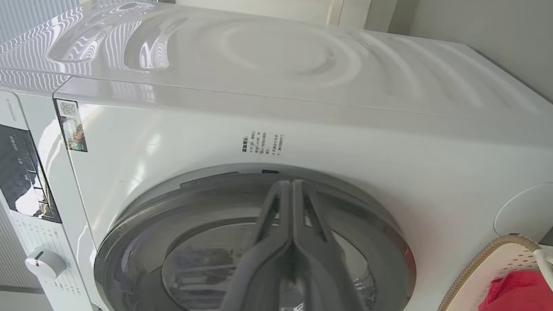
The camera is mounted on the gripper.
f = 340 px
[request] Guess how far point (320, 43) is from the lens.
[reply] 56.1 cm
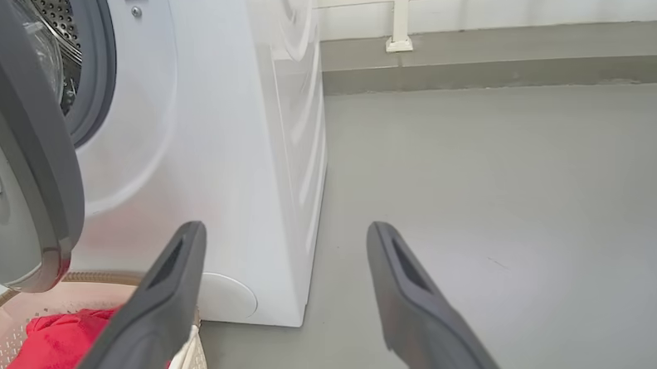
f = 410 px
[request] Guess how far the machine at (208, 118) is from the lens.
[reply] 36.6 cm
